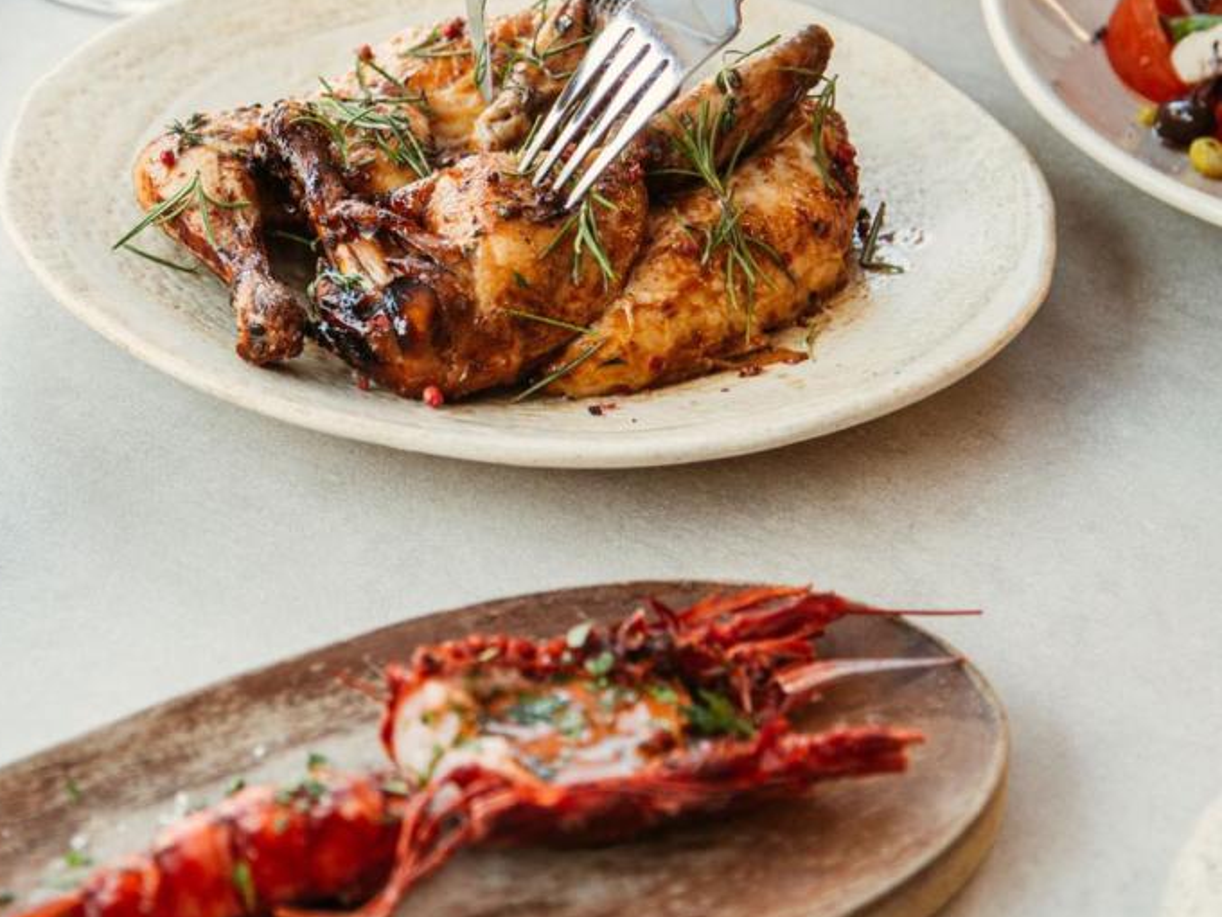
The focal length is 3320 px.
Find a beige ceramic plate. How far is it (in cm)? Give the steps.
Position in the image: (712, 418)
Edge pixels: (8, 162), (1041, 293)
Apparent size = √((1041 − 8)² + (293 − 162)²) = 1041 px
Physical size ≈ 25.9 cm
Distance from the camera = focal length × physical size / apparent size = 3320 × 25.9 / 1041 = 82.6 cm
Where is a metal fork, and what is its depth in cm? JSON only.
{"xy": [678, 36], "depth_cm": 83.3}
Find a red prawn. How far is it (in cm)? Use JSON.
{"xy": [385, 827], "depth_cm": 65.4}
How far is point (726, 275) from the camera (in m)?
0.800
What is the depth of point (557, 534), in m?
0.772
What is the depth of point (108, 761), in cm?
67.7
